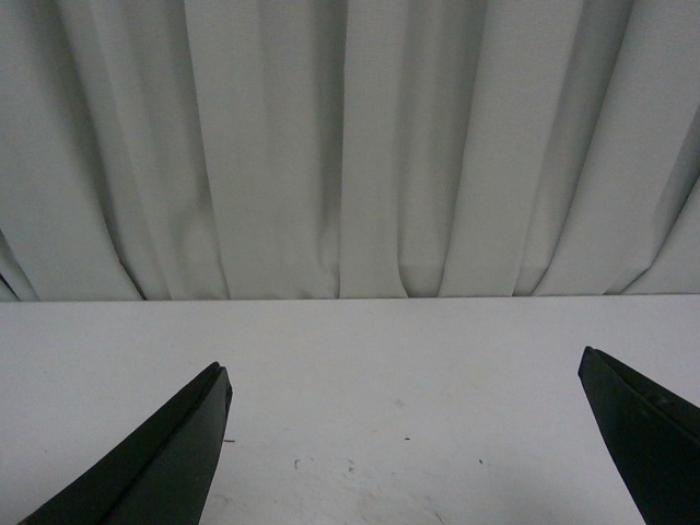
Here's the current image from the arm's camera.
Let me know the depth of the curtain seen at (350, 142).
Approx. 43.3cm.

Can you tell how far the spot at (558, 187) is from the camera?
Approx. 49.6cm.

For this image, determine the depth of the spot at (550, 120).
Approx. 42.5cm.

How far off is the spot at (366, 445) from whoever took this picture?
Approx. 39.2cm.

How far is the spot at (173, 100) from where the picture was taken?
Approx. 43.1cm.

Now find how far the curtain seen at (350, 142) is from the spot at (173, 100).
Approx. 18.2cm.

